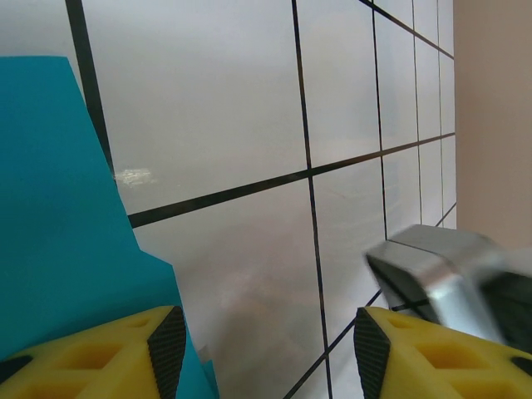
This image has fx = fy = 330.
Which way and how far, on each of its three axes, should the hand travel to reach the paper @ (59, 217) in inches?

left: 2.0in, then up: 1.4in, then back: 0.1in

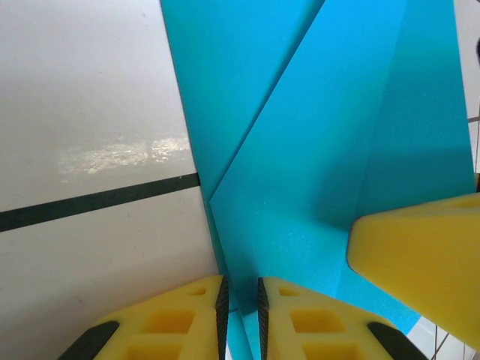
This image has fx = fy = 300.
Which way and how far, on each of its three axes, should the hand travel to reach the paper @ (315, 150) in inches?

right: 1.1in, then up: 1.2in, then forward: 1.7in

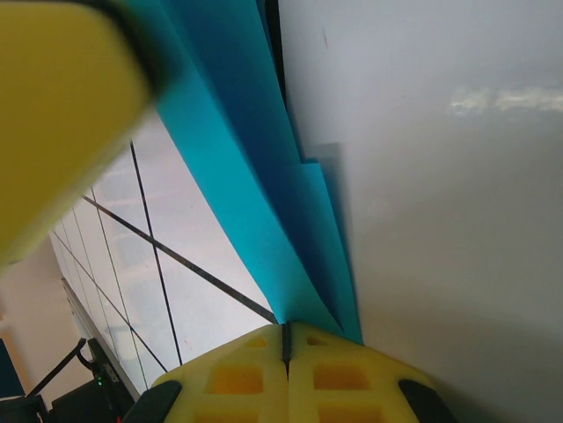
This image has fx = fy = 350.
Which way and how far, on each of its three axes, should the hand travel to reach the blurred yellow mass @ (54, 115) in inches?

left: 1.1in, then up: 2.5in, then back: 1.0in

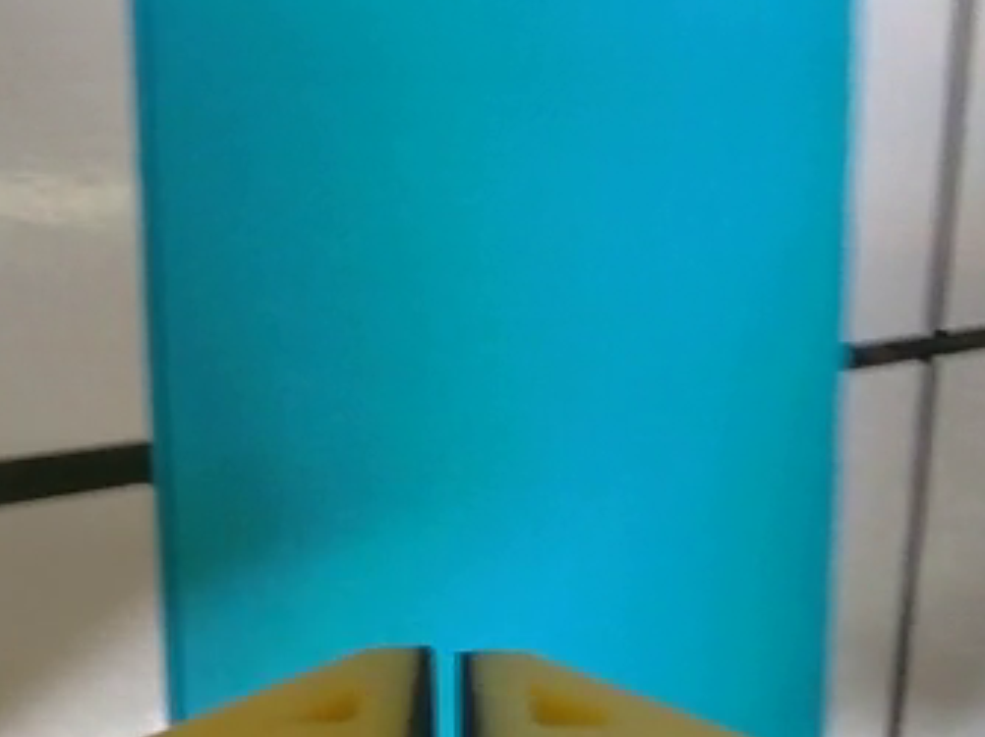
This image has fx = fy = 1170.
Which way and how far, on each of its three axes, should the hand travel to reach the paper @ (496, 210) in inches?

right: 0.2in, then up: 1.0in, then forward: 1.7in

